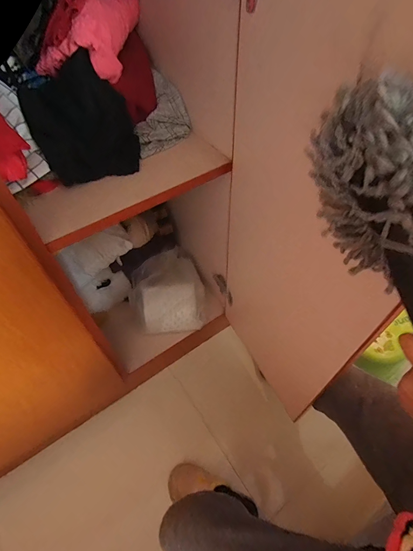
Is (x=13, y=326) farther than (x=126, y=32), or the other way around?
(x=126, y=32)

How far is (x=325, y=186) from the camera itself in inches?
12.41

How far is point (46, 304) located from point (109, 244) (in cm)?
37.2

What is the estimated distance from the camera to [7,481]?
1.019m

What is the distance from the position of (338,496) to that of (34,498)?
1.141 m

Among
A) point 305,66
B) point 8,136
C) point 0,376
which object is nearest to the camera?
point 305,66

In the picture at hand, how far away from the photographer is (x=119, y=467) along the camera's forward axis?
1375mm

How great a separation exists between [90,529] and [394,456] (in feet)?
4.123

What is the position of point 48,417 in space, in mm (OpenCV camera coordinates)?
(-438, 395, 844)

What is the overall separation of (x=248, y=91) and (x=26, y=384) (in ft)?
2.416

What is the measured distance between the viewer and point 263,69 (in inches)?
16.65

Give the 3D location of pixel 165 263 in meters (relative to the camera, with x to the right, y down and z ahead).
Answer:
(-0.145, -0.043, 1.068)

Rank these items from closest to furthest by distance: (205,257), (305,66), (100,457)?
(305,66)
(205,257)
(100,457)

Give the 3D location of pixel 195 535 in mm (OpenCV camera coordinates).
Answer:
(-15, 364, 425)

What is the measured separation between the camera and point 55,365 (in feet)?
2.327

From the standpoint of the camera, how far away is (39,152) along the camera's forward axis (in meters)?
0.560

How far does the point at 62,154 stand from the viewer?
57.0 cm

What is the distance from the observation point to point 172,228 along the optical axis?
106.9 centimetres

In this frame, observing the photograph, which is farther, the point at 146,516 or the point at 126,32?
the point at 146,516

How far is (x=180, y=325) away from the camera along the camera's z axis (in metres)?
1.017

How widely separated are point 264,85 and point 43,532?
4.874ft

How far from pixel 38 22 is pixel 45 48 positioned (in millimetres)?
43
